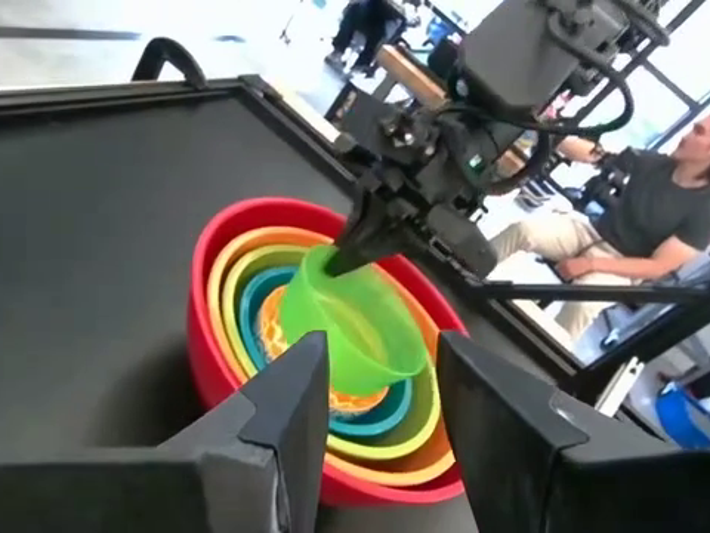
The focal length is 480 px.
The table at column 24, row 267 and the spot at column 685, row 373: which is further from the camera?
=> spot at column 685, row 373
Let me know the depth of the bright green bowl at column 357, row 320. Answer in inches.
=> 15.2
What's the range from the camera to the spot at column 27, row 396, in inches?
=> 11.5
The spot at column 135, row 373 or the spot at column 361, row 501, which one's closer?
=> spot at column 361, row 501
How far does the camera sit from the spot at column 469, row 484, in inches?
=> 3.4
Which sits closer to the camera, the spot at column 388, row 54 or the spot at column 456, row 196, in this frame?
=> spot at column 456, row 196
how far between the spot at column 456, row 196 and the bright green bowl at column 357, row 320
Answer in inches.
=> 4.9
